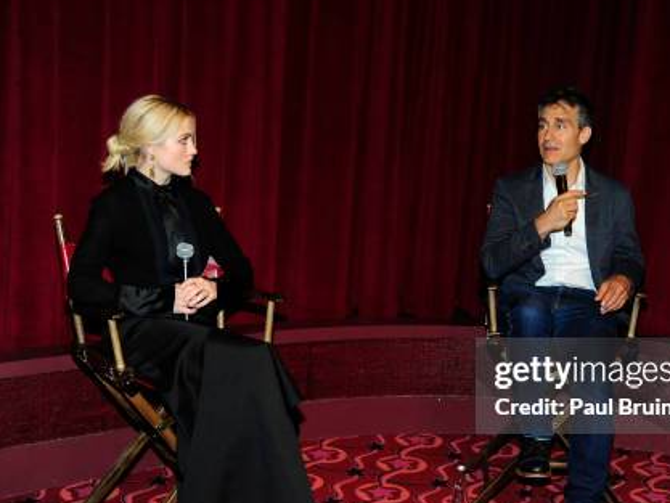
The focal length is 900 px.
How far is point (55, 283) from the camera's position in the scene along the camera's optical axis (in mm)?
3672

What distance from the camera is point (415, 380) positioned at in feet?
14.2

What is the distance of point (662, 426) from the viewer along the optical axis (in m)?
4.15

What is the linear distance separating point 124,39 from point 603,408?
7.71ft

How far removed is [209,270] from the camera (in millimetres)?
3137

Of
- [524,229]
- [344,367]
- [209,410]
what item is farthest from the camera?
[344,367]

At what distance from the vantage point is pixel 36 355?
356 cm

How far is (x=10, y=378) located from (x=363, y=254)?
184 centimetres

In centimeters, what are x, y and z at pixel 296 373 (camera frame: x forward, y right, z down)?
(415, -18, 56)

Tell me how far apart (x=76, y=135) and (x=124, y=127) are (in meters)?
0.64

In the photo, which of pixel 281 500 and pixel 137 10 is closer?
pixel 281 500

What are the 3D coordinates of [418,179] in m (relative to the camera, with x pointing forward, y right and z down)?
(4.68, 0.43, -0.37)

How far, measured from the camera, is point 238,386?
2.61 m

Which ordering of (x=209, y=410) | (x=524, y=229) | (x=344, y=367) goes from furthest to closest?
(x=344, y=367) > (x=524, y=229) > (x=209, y=410)

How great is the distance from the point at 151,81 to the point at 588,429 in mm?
2222

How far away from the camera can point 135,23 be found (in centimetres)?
372

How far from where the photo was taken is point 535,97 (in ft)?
15.7

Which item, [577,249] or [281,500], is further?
[577,249]

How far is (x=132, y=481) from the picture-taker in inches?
143

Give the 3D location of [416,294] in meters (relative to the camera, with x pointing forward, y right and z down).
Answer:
(4.70, 0.43, 0.23)

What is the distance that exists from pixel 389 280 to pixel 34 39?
6.70ft

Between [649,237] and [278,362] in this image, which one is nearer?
[278,362]

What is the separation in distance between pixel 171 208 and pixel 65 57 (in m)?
0.86
